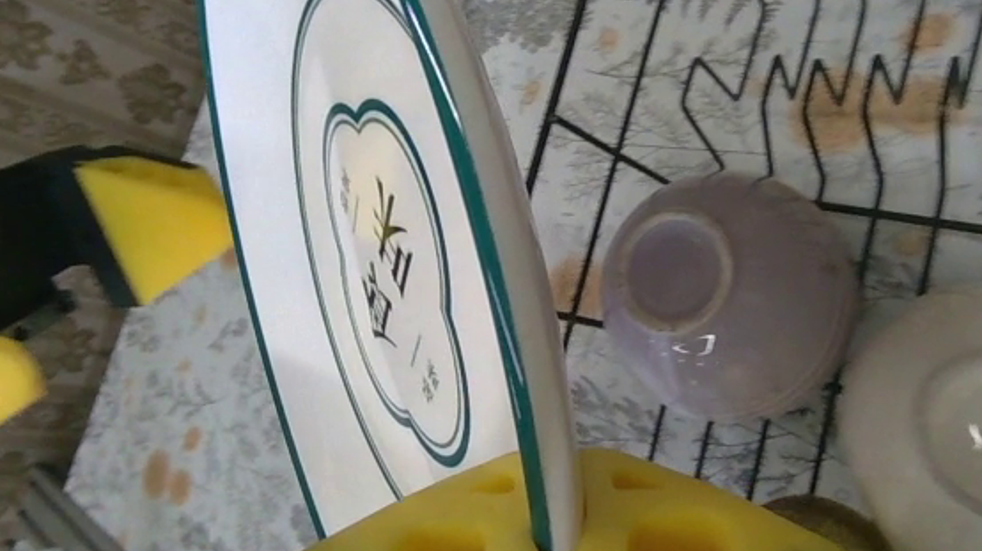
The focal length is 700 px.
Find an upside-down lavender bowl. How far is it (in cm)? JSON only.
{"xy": [734, 302], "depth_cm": 26.2}
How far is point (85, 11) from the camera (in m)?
0.686
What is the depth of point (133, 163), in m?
0.258
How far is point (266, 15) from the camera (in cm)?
16.8
